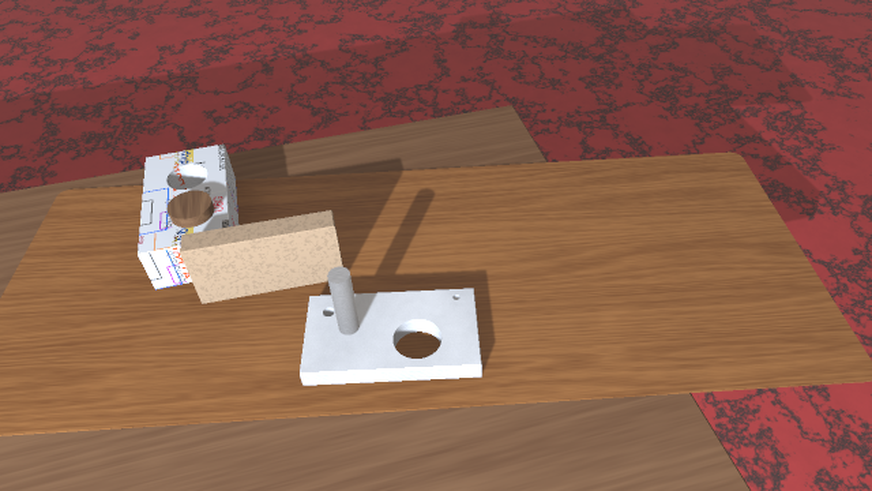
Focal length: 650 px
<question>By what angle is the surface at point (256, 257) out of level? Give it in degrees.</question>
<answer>90°</answer>
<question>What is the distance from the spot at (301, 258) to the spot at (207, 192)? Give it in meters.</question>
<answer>0.107 m</answer>
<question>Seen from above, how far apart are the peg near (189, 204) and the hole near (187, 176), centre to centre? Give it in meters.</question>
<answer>0.048 m</answer>
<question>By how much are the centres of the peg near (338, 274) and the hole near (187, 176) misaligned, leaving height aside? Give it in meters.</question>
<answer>0.201 m</answer>
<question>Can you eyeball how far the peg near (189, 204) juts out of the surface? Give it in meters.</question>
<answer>0.009 m</answer>
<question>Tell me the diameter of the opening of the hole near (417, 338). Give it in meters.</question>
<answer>0.034 m</answer>
